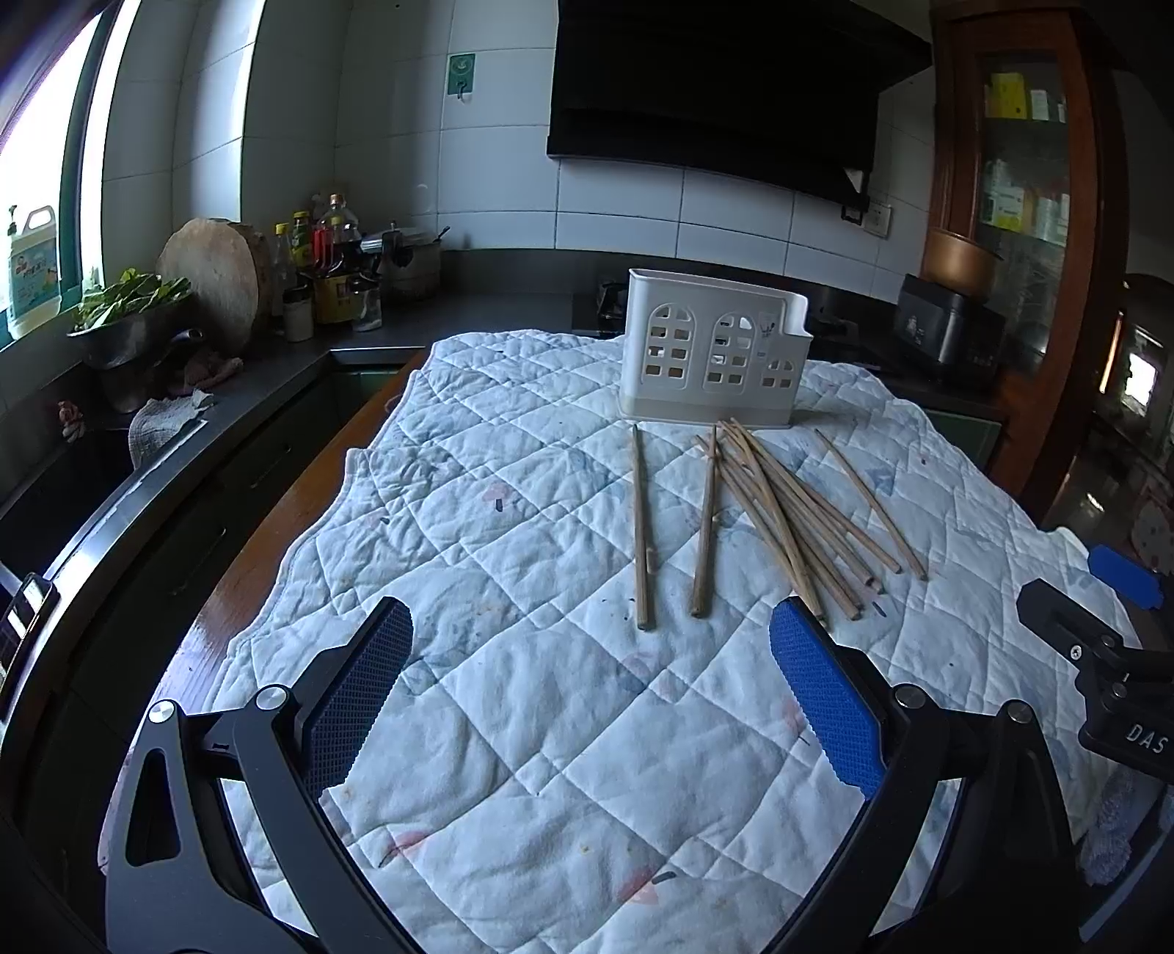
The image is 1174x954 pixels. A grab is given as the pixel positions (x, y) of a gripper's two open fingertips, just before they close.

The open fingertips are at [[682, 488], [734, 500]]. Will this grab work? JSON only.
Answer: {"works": true}

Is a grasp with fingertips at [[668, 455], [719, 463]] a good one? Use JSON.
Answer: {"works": false, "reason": "off_balance"}

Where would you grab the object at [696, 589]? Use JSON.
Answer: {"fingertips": [[688, 503], [725, 510]]}

